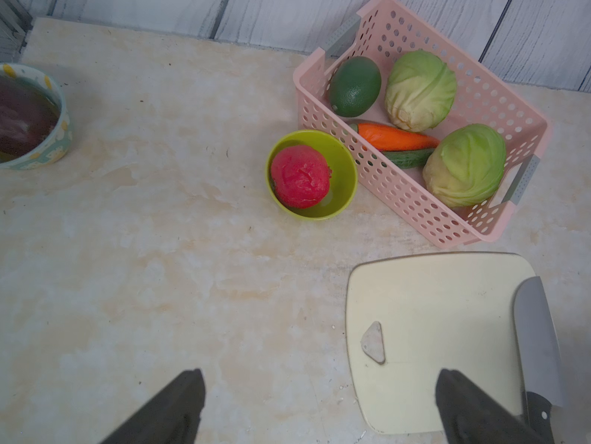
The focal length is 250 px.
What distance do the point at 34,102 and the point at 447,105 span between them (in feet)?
1.580

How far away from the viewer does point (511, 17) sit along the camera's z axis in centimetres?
37.1

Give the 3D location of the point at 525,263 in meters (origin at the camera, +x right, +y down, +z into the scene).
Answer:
(0.332, 0.056, 0.339)

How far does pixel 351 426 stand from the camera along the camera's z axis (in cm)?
26.8

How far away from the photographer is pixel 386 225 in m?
0.340

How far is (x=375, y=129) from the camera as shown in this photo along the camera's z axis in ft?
1.111

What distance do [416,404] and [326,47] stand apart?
41.5 cm

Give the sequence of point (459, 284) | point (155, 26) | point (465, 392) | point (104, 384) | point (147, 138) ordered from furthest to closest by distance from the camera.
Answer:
1. point (155, 26)
2. point (147, 138)
3. point (459, 284)
4. point (104, 384)
5. point (465, 392)

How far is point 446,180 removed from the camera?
29.8 cm

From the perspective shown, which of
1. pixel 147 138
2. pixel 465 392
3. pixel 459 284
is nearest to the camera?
pixel 465 392

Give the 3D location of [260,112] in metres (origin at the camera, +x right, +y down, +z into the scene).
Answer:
(-0.049, -0.148, 0.378)

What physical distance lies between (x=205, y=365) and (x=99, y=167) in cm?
26.3

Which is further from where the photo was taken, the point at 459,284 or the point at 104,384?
the point at 459,284

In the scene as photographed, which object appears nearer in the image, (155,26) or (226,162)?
(226,162)

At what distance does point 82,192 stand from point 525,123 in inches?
22.69

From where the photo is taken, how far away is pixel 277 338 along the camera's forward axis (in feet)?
0.951

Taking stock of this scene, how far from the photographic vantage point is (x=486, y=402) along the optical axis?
2.67 inches

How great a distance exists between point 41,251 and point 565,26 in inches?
30.57

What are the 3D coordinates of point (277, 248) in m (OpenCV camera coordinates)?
(-0.021, 0.033, 0.320)

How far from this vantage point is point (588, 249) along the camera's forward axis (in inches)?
13.91

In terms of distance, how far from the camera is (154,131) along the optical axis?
14.01 inches

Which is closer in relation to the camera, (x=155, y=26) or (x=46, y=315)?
(x=46, y=315)

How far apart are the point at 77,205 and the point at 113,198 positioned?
0.129 feet
